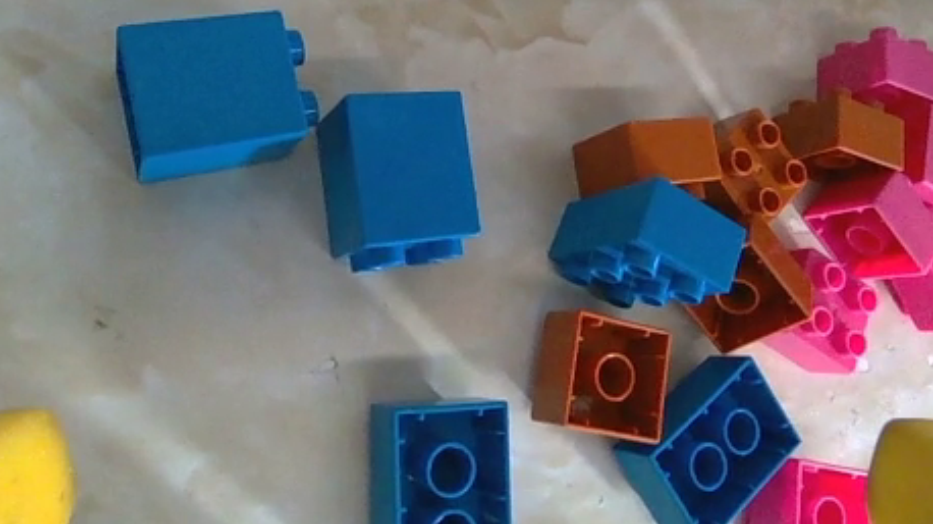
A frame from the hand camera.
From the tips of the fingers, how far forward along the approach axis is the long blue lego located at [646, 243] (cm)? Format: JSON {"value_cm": 10.8}
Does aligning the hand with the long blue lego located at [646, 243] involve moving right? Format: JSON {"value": true}
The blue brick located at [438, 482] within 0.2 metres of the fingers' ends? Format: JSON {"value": true}
